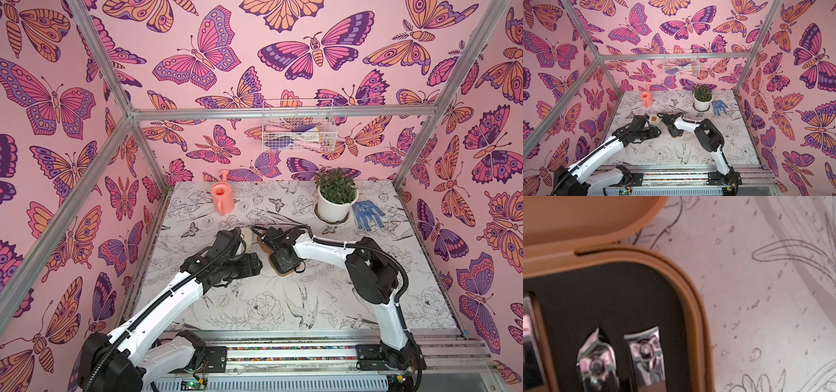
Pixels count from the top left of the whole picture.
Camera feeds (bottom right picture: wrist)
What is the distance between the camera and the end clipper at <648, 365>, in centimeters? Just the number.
8.5
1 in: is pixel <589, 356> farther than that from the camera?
Yes.
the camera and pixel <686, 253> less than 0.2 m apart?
Yes.
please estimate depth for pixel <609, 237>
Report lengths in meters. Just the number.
0.075
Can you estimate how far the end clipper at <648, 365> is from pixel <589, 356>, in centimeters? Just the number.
2.0
